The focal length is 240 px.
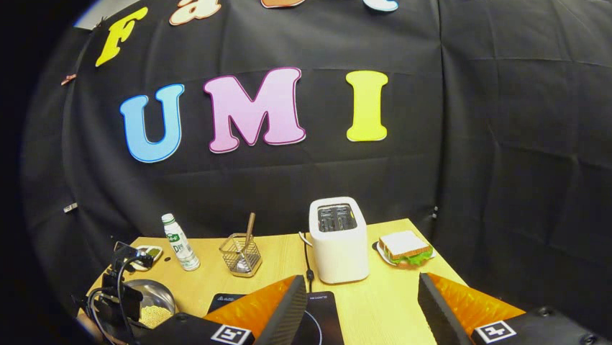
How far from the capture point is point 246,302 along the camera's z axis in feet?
0.345

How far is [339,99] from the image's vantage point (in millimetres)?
816

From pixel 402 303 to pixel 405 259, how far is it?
0.429ft

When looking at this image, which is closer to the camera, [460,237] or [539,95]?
[539,95]

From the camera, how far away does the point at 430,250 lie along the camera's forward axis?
0.467 m

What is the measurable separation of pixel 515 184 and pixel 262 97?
3.233 ft

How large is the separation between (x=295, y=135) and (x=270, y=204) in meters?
0.315

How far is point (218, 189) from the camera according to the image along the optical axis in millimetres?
877

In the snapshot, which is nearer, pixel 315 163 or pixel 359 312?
pixel 359 312

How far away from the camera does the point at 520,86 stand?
47.4 centimetres

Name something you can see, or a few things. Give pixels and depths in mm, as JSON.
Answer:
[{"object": "sandwich", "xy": [404, 247], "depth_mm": 495}]

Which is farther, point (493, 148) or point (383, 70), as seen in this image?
point (383, 70)

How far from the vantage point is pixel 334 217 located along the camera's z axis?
53.1 centimetres

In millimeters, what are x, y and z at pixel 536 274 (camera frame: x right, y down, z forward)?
(783, 430, 419)

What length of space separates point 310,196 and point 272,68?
578 millimetres

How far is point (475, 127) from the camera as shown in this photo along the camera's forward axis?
701 millimetres

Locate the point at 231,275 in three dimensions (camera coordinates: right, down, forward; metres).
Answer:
(-0.230, 0.324, 0.578)

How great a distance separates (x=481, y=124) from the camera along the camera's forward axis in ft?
2.201
